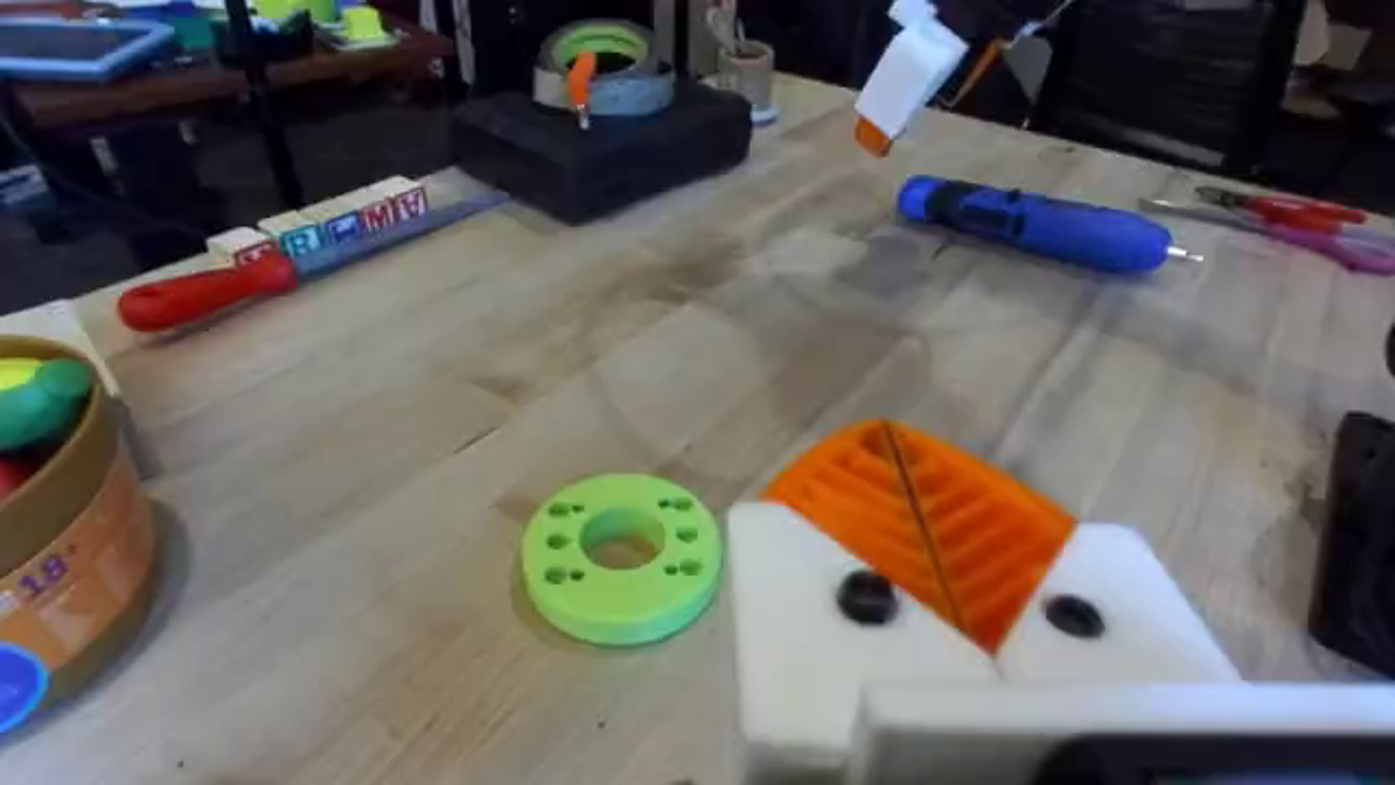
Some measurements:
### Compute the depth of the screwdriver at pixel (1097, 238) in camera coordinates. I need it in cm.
60.0 cm

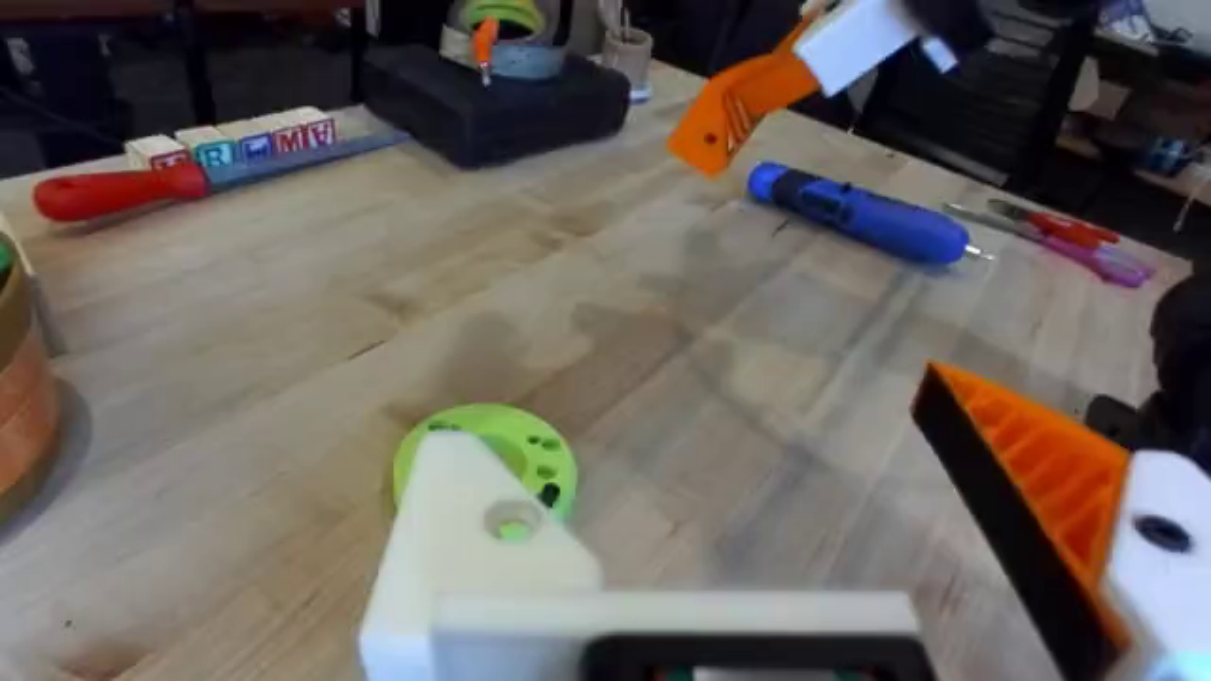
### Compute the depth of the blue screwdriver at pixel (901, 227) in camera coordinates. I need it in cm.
62.2 cm

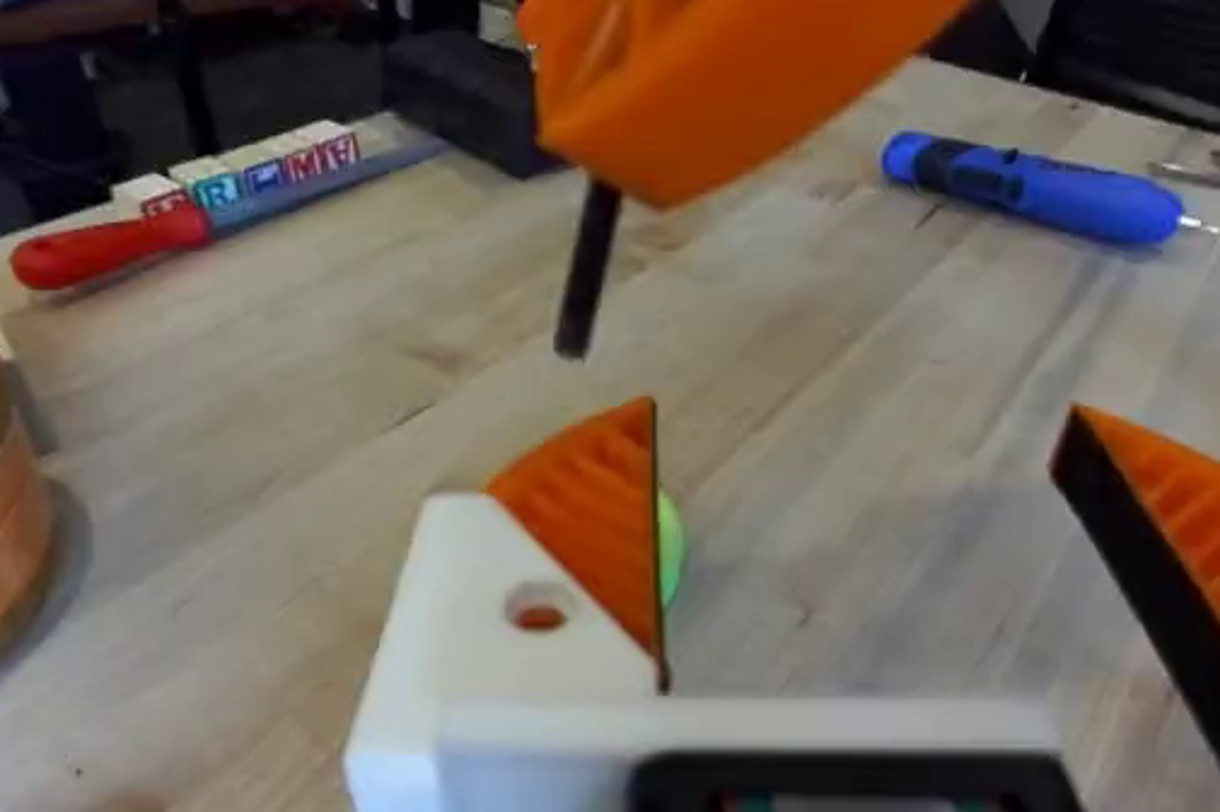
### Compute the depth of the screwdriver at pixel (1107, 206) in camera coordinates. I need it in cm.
59.9 cm

